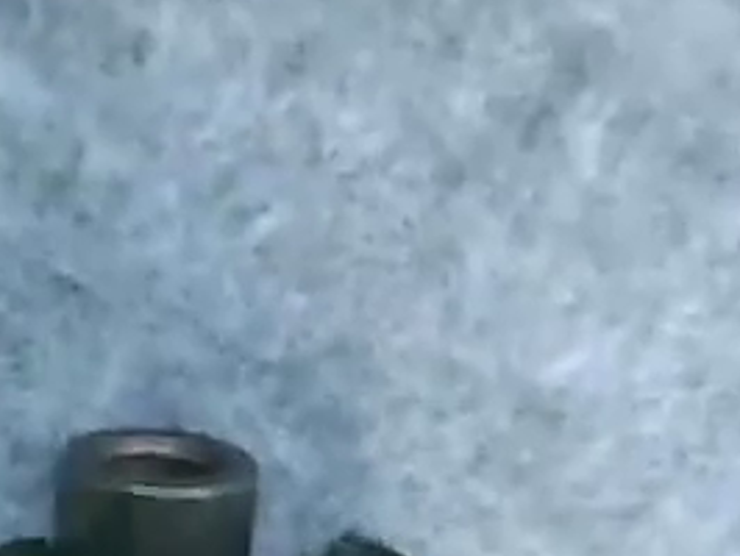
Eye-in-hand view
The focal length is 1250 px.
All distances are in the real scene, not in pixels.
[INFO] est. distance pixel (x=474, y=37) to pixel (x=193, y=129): 29 mm
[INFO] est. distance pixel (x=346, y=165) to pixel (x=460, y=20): 17 mm
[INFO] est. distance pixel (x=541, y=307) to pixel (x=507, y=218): 10 mm
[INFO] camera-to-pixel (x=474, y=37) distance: 125 mm
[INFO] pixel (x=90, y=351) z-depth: 125 mm
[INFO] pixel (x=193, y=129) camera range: 123 mm
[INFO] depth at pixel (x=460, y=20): 125 mm
